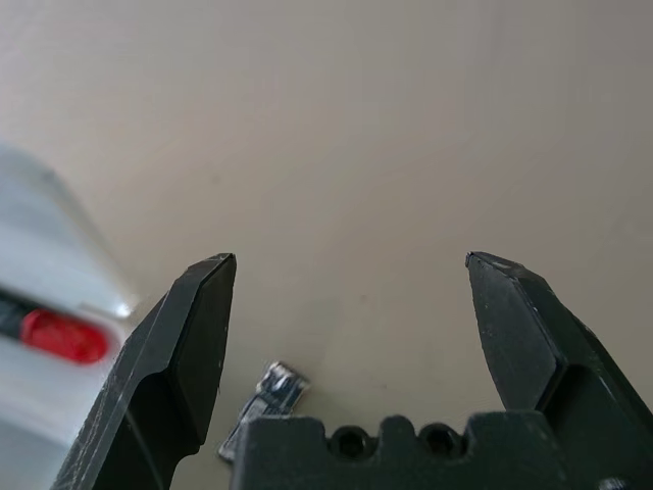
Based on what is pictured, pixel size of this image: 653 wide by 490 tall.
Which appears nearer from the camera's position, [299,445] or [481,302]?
[299,445]

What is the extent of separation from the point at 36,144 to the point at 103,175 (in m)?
0.050

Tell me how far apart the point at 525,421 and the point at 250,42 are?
0.844 feet

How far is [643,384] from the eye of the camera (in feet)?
0.534

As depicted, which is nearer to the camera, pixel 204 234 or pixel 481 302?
pixel 481 302

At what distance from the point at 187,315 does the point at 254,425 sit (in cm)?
3.6

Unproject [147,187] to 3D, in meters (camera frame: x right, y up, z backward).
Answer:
(-0.095, 0.031, -0.220)

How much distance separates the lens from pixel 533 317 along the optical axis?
0.086 meters

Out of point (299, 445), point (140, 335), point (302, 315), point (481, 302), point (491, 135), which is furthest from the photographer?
point (491, 135)

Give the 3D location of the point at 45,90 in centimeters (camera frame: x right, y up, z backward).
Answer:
(-17.2, 9.6, -24.9)

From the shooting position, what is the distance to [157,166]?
224 mm

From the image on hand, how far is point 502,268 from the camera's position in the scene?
0.104m

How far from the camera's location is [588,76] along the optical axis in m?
0.223

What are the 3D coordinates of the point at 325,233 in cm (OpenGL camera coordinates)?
(0.3, 0.5, -20.0)

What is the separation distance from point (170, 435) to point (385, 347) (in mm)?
113

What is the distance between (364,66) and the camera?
23.8 cm

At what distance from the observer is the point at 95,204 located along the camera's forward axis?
217 mm

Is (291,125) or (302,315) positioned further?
(291,125)

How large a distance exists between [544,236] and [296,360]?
13.0 centimetres

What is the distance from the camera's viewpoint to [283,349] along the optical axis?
0.181 m

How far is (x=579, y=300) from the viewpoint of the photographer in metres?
0.178

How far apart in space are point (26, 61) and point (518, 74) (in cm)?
30.7

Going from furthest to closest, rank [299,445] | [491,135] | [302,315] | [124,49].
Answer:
[124,49], [491,135], [302,315], [299,445]
